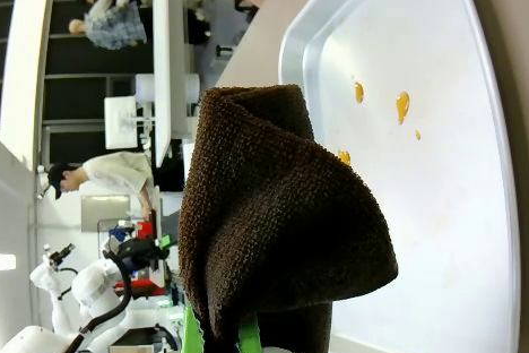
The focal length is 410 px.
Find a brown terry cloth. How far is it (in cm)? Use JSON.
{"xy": [285, 237], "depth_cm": 11.4}
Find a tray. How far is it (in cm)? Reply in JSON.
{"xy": [390, 25], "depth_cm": 29.7}
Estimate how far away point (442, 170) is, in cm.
25.5
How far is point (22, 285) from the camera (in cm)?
481.3
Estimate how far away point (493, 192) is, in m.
0.209
